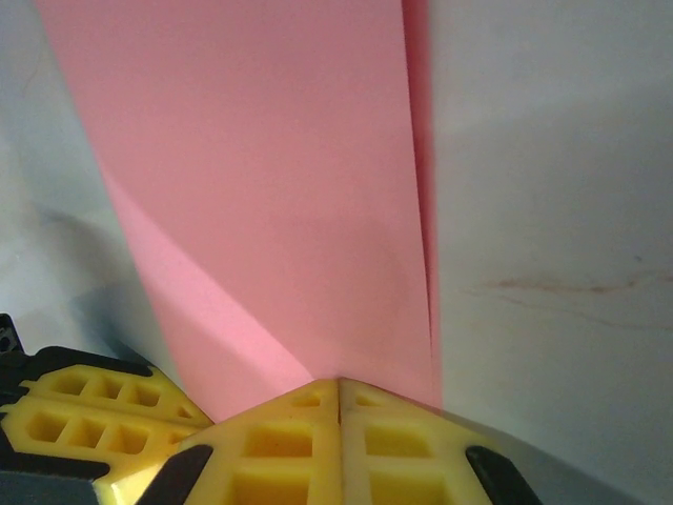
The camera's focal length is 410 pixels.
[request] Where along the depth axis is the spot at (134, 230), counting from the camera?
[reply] The spot at (134, 230) appears at a camera distance of 12.9 centimeters.
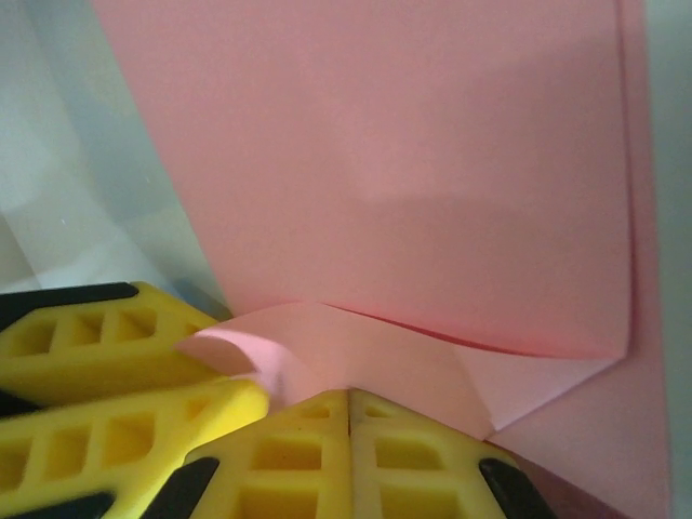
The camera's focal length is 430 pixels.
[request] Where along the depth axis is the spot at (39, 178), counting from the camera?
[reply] The spot at (39, 178) appears at a camera distance of 25.6 centimeters.
